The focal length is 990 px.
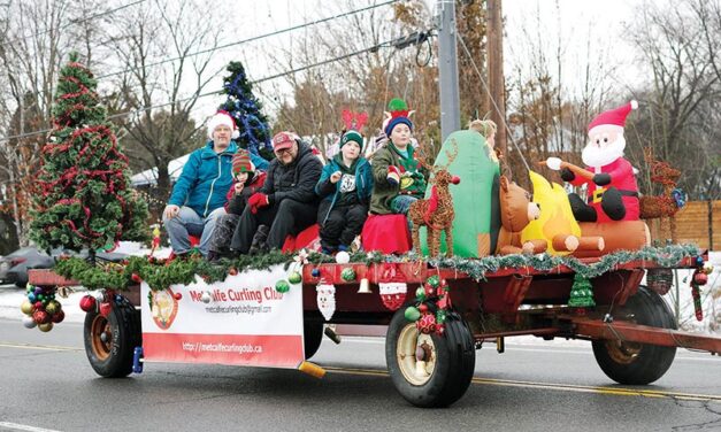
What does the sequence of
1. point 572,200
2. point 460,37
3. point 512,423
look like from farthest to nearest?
point 460,37 > point 572,200 > point 512,423

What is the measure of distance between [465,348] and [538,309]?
1334mm

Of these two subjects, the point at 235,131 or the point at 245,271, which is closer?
the point at 245,271

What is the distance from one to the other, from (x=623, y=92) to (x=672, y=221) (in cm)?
2817

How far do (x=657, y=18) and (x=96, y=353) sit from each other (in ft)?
96.7

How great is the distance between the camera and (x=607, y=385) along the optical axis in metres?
8.58

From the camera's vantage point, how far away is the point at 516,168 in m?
20.0

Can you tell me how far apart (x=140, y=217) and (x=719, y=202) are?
69.1 feet

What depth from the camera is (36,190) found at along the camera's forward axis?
11.7m

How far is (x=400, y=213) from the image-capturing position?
26.4 feet

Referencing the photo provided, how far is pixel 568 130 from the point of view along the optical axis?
802 inches

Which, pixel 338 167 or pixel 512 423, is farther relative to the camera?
pixel 338 167

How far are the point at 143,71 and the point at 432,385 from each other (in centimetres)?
3304

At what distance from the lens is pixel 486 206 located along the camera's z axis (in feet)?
25.2

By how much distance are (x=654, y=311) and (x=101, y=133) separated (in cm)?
624

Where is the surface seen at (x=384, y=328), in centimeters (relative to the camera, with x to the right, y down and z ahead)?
(21, 95, 840)

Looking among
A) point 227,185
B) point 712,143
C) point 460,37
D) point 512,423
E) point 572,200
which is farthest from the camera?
point 712,143

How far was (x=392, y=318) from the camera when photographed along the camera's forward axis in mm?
7684

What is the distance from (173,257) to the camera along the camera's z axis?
32.5 ft

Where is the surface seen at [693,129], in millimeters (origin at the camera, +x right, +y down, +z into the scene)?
(14309, -3725, 42344)

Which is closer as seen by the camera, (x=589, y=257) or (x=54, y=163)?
(x=589, y=257)

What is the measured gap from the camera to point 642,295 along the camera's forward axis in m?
8.24

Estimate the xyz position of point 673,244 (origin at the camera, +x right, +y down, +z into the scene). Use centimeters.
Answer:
(257, 23, 812)
